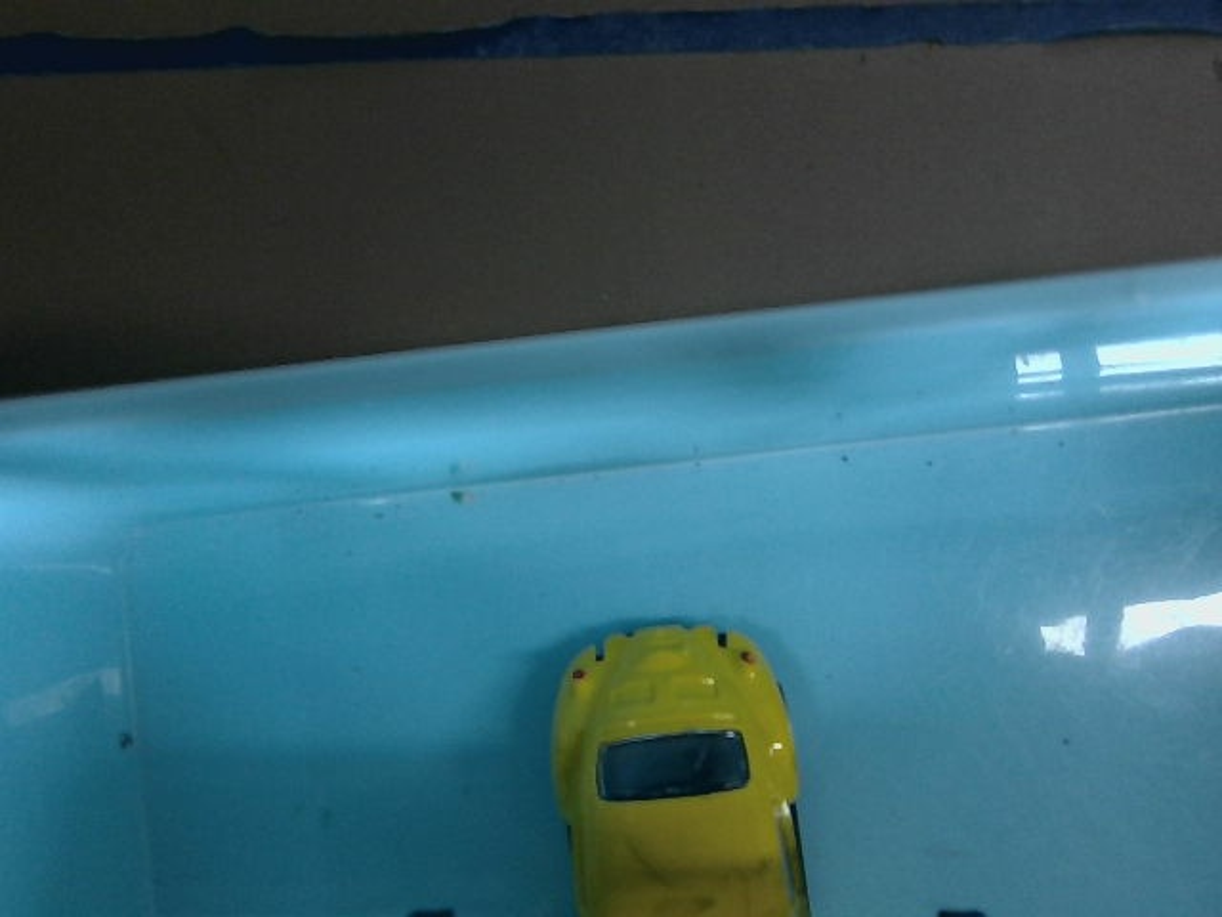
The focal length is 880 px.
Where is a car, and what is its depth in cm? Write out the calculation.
Pixel: (673, 734)
Opposite edges: (555, 785), (797, 765)
Apparent size = √((797 − 555)² + (785 − 765)²) = 243 px
True size ≈ 4.5 cm
Depth = focal length × true size / apparent size = 880 × 4.5 / 243 = 16.3 cm
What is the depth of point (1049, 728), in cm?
18.5
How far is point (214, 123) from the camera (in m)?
0.203
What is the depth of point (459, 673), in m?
0.192
